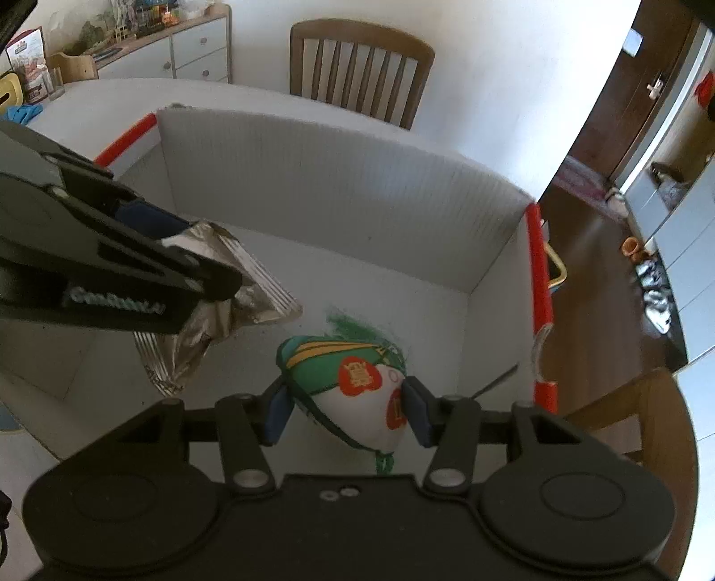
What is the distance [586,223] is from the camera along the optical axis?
1704 mm

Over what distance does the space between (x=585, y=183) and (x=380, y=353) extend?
8.990 feet

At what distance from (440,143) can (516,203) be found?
3.372ft

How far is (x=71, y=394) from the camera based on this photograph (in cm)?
17.3

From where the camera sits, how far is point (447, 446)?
0.226 feet

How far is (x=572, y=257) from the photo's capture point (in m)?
1.489

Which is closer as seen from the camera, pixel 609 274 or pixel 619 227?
pixel 609 274

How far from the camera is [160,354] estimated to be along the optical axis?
0.133 metres

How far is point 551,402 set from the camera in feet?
0.365

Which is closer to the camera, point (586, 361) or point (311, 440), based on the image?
point (311, 440)

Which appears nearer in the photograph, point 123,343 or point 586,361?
point 123,343

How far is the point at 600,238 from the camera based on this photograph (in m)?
1.652

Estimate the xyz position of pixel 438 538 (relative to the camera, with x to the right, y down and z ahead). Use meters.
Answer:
(0.014, 0.037, 0.042)

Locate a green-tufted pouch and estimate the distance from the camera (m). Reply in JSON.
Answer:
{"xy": [358, 394], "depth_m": 0.124}

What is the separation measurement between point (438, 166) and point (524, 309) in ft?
0.319

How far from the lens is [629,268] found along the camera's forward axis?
156.3 centimetres

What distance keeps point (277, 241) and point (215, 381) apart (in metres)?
0.129

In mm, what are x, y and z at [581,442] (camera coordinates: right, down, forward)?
(56, 33, 61)
